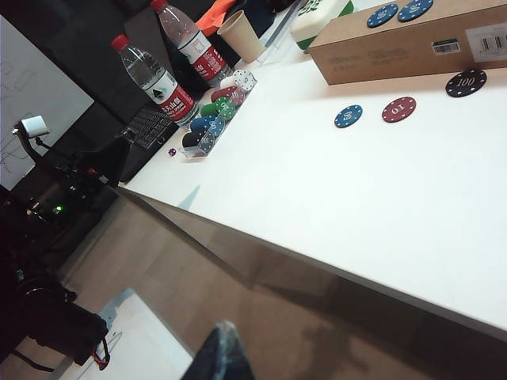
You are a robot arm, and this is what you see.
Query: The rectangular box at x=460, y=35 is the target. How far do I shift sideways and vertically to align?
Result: right: 0.204 metres / up: 0.024 metres
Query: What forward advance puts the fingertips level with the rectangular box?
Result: 0.328 metres
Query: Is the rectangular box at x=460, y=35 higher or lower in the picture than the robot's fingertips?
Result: higher
